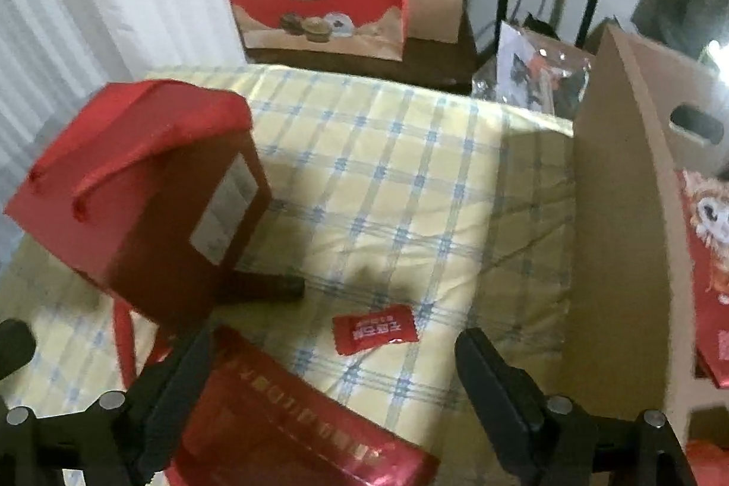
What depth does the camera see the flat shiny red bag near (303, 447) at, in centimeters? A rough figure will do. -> 17 centimeters.
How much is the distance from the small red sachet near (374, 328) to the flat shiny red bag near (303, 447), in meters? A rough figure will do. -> 0.08 meters.
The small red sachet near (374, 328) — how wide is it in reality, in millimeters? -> 21 millimeters.
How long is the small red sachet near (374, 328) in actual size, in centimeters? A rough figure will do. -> 5 centimeters.
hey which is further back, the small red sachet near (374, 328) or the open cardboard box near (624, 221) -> The small red sachet.
